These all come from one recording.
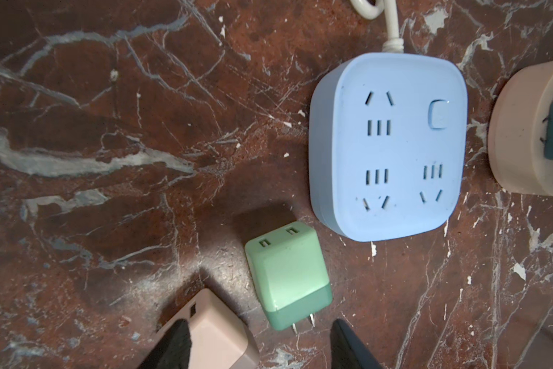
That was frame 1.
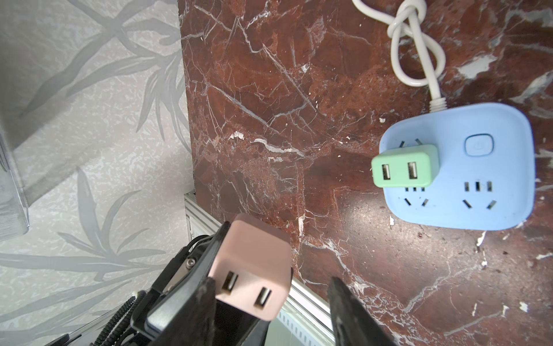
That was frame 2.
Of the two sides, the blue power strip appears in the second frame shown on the right.
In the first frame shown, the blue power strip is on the right.
